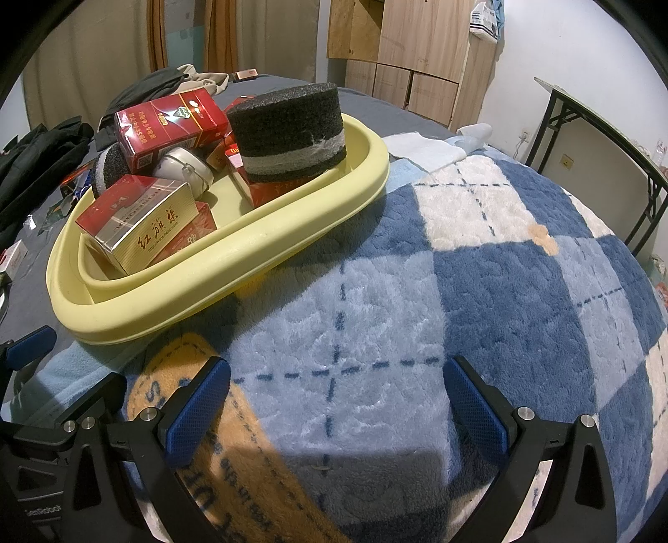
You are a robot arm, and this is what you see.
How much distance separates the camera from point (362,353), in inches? ~5.2 in.
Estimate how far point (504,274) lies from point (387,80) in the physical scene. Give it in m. ~2.017 m.
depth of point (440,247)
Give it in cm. ~17.1 cm.
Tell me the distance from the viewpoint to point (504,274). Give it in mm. ~158 mm.
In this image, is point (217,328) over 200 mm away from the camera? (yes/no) No.
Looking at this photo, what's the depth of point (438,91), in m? ~1.285 m.
